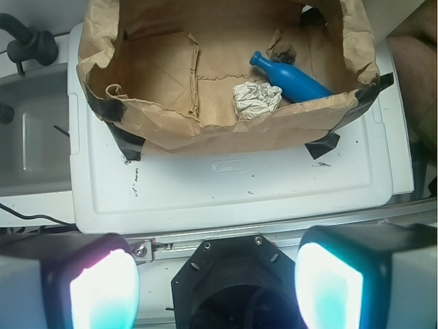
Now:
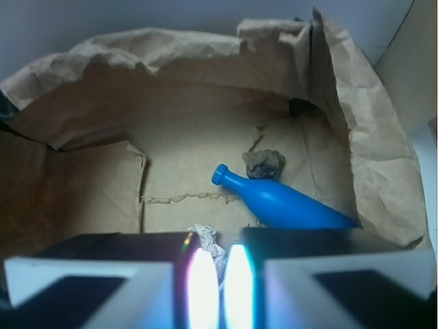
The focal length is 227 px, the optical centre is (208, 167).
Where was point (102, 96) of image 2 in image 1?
out of view
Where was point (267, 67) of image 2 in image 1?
out of view
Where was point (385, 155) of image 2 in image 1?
[358, 29]
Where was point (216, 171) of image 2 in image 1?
[253, 55]
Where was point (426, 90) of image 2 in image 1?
[386, 14]
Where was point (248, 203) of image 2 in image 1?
[273, 76]
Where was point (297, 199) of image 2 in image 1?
[304, 74]
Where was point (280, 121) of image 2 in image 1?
[293, 29]
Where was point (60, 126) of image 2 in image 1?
[138, 14]
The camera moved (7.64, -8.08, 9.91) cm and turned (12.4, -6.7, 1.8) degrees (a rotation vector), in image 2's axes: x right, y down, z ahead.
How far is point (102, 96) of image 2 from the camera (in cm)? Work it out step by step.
In image 1: out of view, so can't triangulate
Depth ≈ 17.8 cm
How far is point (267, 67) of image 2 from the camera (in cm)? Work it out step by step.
In image 1: out of view, so can't triangulate
Depth ≈ 13.3 cm
